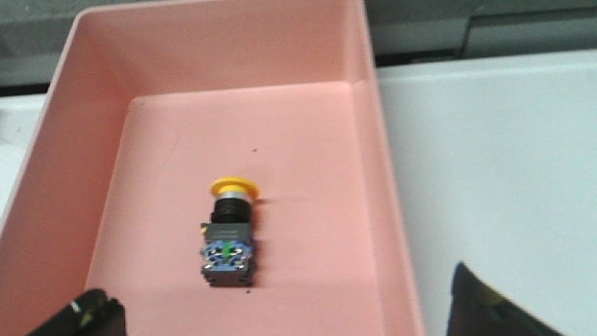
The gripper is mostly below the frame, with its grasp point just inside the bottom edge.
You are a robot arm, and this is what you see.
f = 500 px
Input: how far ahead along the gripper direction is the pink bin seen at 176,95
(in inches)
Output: approximately 15.5 in
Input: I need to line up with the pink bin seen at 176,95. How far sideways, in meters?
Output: left by 0.099 m
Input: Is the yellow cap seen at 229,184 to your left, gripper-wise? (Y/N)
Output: Y
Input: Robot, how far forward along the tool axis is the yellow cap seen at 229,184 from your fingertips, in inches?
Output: approximately 10.2 in
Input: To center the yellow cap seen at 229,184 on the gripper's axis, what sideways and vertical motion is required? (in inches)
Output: left by 1.5 in, then down by 2.5 in
